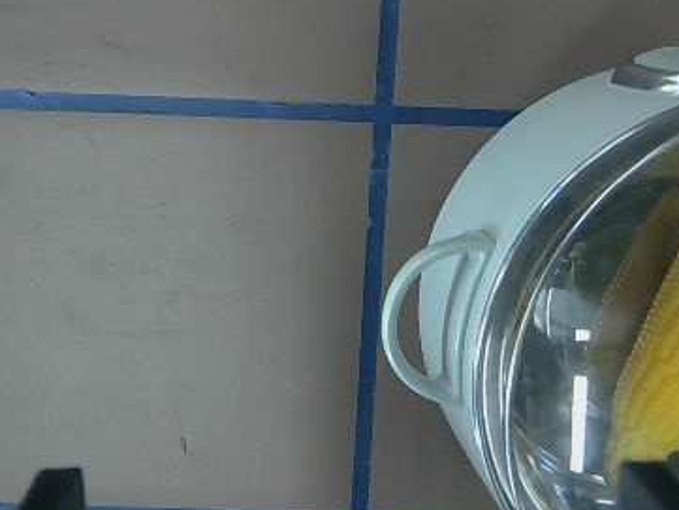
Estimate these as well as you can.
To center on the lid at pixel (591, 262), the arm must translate right.
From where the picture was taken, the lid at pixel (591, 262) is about 18 in away.
